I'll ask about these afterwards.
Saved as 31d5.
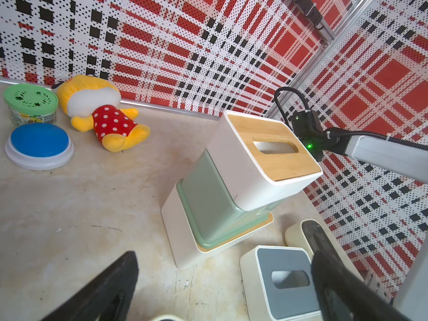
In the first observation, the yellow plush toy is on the left.
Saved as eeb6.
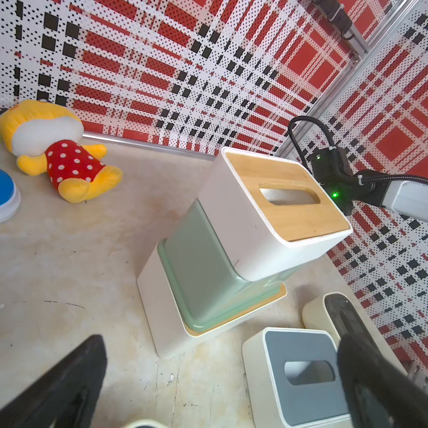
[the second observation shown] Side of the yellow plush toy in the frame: left.
